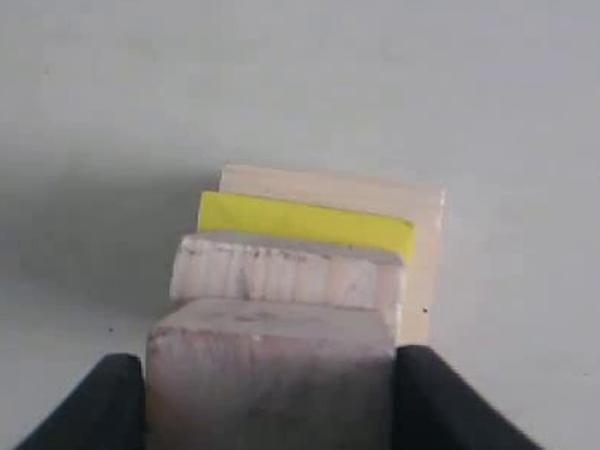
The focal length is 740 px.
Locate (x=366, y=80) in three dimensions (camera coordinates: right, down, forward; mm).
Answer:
(30, -66, 337)

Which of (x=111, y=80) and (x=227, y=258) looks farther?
(x=111, y=80)

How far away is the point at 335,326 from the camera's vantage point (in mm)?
125

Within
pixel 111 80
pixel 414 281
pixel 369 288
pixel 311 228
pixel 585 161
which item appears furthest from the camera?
pixel 111 80

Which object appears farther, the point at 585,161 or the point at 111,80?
the point at 111,80

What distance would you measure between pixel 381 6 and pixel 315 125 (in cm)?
6.1

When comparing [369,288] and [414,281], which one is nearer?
[369,288]

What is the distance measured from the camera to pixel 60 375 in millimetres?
361

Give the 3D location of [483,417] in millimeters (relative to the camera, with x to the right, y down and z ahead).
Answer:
(21, 22, 89)

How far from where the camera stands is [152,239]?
1.157ft

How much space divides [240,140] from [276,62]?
4.0 centimetres

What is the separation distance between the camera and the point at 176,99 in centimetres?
34.8

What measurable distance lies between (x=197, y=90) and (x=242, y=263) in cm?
20.7

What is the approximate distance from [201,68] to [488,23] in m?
0.13

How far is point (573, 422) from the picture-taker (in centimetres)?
33.1

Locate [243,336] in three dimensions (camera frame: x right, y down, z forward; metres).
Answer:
(-0.008, 0.017, 0.111)

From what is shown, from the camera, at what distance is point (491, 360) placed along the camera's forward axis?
33.5 cm

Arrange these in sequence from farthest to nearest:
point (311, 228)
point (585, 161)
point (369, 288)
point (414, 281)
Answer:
point (585, 161) > point (414, 281) > point (311, 228) > point (369, 288)

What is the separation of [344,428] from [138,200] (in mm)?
276

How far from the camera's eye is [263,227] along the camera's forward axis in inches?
8.07

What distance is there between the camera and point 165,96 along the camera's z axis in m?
0.35

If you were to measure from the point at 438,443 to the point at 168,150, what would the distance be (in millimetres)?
280

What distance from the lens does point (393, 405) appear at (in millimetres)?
108
